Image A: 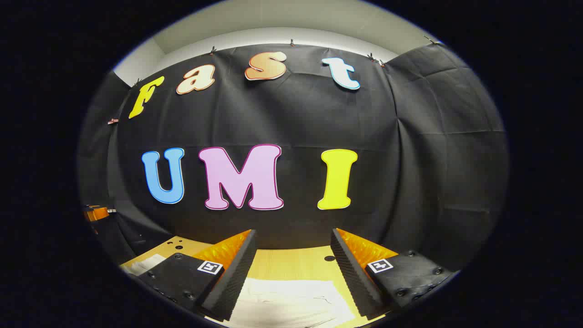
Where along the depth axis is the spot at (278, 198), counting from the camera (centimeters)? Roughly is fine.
roughly 64 cm
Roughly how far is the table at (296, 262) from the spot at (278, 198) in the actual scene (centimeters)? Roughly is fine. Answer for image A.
roughly 40 cm
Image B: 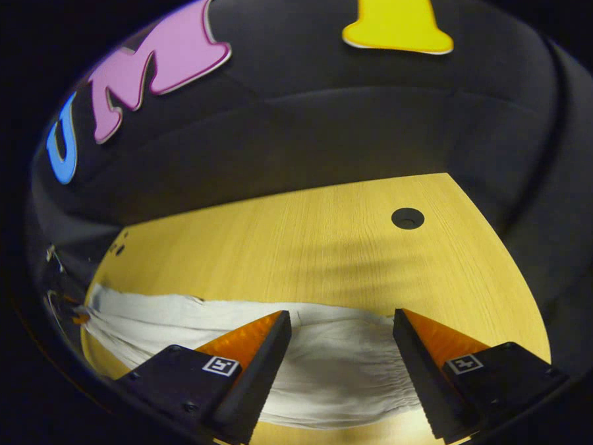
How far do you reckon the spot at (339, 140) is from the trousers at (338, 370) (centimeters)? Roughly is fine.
roughly 40 cm
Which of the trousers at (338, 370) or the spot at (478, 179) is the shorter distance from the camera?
the trousers at (338, 370)
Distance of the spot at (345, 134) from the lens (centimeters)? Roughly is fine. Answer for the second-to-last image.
roughly 66 cm
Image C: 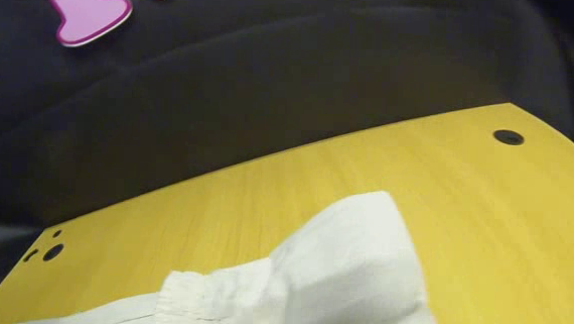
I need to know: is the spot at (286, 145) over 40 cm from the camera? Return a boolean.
true
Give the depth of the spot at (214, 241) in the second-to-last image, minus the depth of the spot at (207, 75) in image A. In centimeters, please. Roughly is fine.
-11 cm
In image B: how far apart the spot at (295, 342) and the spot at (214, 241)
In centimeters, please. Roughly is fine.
roughly 30 cm
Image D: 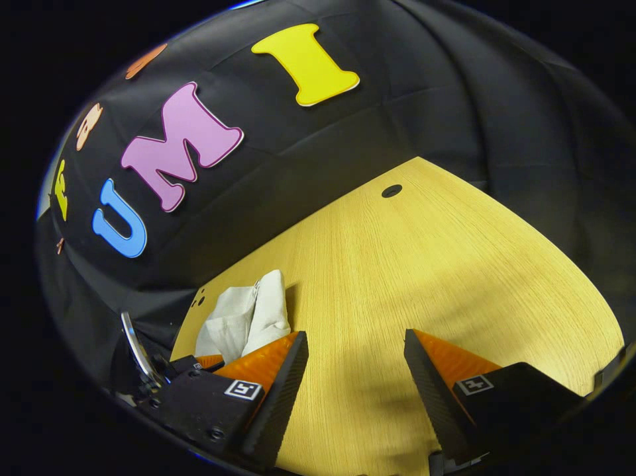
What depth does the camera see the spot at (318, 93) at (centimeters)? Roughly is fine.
roughly 44 cm
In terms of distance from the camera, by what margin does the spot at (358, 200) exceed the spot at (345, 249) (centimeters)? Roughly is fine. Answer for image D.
roughly 15 cm
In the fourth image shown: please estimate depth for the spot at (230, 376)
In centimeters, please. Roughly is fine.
roughly 8 cm
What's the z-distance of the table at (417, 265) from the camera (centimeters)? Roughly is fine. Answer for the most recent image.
roughly 30 cm
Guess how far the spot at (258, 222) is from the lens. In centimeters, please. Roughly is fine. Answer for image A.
roughly 64 cm
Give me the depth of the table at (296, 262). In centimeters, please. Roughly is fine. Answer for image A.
roughly 60 cm
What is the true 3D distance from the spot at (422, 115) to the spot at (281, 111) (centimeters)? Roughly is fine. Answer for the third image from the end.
roughly 26 cm
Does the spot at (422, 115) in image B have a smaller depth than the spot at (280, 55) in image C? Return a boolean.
true
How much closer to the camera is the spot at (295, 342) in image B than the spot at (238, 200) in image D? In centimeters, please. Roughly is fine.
43 cm
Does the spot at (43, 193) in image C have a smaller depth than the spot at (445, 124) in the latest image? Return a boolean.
false
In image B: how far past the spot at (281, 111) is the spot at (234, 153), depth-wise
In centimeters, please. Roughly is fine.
roughly 7 cm
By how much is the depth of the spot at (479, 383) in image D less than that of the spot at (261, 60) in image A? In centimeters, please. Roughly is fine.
51 cm
